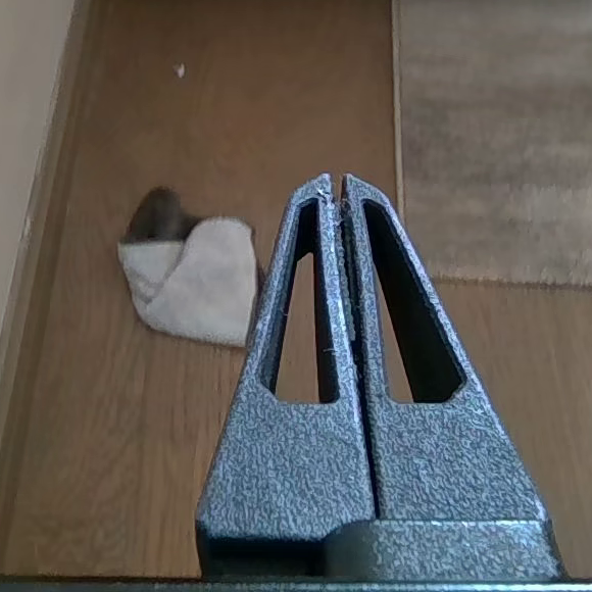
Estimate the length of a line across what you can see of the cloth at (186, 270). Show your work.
Physical span ≈ 13.9 cm
Endpoints: (172, 335), (199, 217)
Span in pixels = √((199 − 172)² + (335 − 217)²) = 121 px
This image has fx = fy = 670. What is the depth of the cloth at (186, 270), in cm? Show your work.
Distance from the camera = focal length × physical span / span in pixels = 670 × 13.9 / 121 = 77.0 cm
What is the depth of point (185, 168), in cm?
82.9
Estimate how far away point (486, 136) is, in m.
0.849
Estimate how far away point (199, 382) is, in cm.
72.8
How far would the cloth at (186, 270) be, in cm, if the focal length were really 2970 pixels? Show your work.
Distance from the camera = focal length × physical span / span in pixels = 2970 × 13.9 / 121 = 341.2 cm
